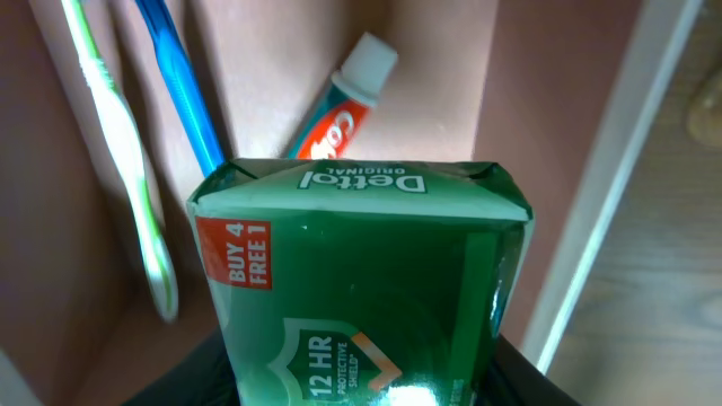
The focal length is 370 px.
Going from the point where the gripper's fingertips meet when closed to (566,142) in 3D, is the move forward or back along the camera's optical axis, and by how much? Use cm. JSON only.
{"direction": "forward", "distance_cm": 2.0}

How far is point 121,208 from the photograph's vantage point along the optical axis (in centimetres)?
18.6

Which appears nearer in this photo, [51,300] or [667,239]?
[51,300]

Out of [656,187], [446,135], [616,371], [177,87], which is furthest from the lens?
[616,371]

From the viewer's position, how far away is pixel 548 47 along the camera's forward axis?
0.121 meters

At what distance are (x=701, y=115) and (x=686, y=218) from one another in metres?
0.071

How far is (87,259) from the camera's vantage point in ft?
0.550

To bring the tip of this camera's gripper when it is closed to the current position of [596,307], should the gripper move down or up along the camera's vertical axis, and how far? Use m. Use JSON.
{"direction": "down", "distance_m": 0.041}

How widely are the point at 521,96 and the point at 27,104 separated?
7.38 inches

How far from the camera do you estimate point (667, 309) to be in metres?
0.267

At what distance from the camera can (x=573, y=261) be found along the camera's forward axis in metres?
0.115

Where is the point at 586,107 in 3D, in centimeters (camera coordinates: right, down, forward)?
(6.6, -2.7, 10.5)

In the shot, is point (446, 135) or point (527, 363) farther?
point (446, 135)

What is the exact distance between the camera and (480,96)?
17.3 cm

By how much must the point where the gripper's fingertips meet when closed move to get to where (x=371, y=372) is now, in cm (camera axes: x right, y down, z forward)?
(0.3, -0.5, -3.1)

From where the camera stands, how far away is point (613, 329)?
0.900 feet

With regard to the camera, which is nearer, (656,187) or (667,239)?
(656,187)

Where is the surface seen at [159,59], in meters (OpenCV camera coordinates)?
(-0.072, -0.052, 0.132)

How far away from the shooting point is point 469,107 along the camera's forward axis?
175 millimetres

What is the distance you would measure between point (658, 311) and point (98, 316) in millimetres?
360

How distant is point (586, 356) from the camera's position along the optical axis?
0.949ft

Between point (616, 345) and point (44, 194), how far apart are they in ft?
1.231

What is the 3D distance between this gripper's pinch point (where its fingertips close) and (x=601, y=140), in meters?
0.085

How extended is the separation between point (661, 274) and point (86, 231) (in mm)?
345

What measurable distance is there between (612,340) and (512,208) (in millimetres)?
304

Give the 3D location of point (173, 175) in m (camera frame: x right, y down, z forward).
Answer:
(-0.091, -0.013, 0.180)

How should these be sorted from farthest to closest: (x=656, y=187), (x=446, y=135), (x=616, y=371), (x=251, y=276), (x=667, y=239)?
(x=616, y=371)
(x=667, y=239)
(x=656, y=187)
(x=446, y=135)
(x=251, y=276)
